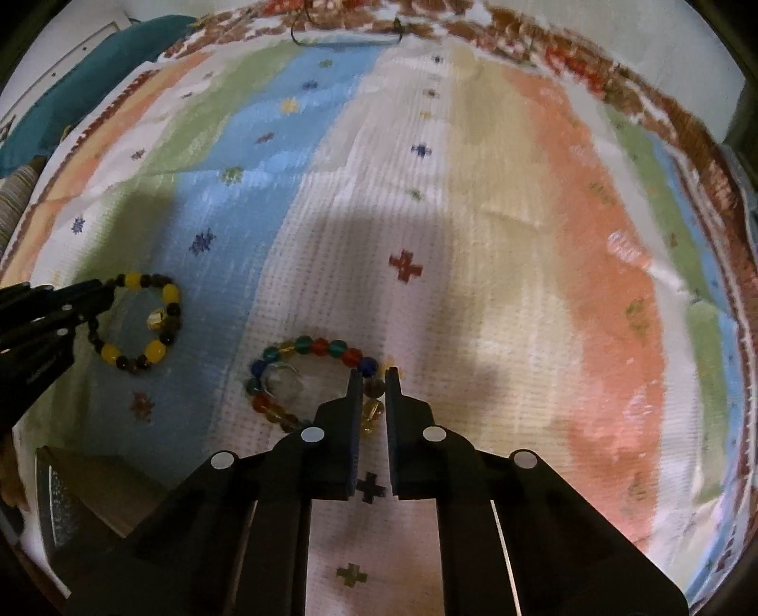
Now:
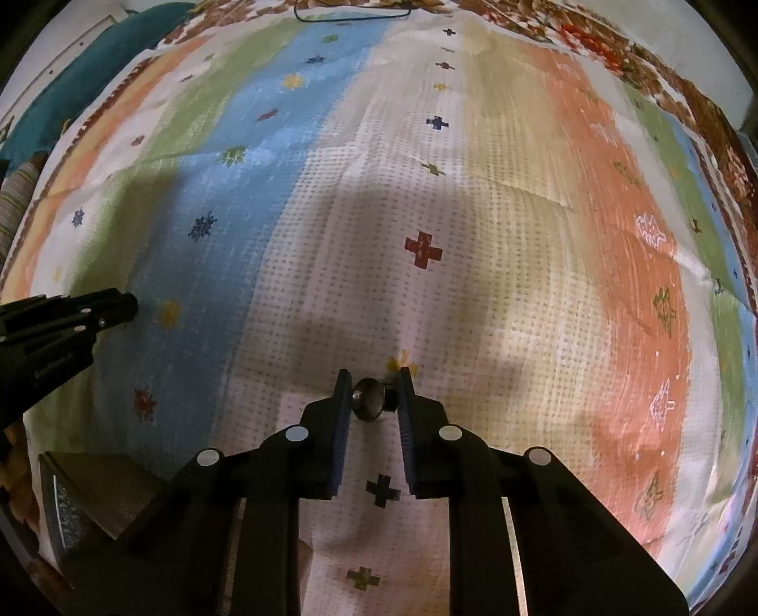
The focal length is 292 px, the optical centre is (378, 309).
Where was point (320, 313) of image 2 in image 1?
[313, 324]
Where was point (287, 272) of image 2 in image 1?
[282, 287]
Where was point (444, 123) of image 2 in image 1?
[428, 151]
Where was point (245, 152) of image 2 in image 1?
[243, 172]
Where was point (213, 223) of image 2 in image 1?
[212, 239]
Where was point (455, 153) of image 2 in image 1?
[437, 179]
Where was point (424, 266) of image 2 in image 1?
[406, 281]
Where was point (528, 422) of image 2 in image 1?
[504, 426]
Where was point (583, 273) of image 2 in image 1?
[555, 288]
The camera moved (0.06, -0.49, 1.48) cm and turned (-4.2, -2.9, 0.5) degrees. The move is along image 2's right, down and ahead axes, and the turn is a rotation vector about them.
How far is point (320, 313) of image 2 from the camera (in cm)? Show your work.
Match in image 1: (313, 324)
Lens distortion: small
Corrected for the turn = (313, 324) rotated by (4.2, 2.9, -0.5) degrees = (328, 303)
Disparity in y = 303 - 313 = -10 px
Pixels from centre = 303 - 309 = -6 px
Depth = (focal length · move down - pixels from centre · move ahead) / disparity = (292 · (-0.49) - (-6) · 1.48) / (-10) = (-143.08 - (-8.88)) / (-10) = -134.2 / (-10) = 13.4 cm
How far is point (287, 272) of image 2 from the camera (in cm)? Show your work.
Match in image 1: (282, 287)
Lens distortion: small
Corrected for the turn = (282, 287) rotated by (4.2, 2.9, -0.5) degrees = (297, 267)
Disparity in x = 297 - 287 = 10 px
Pixels from centre = 297 - 378 = -81 px
Depth = (focal length · move right - pixels from centre · move ahead) / disparity = (292 · 0.06 - (-81) · 1.48) / 10 = (17.52 - (-119.88)) / 10 = 137.4 / 10 = 13.7 cm
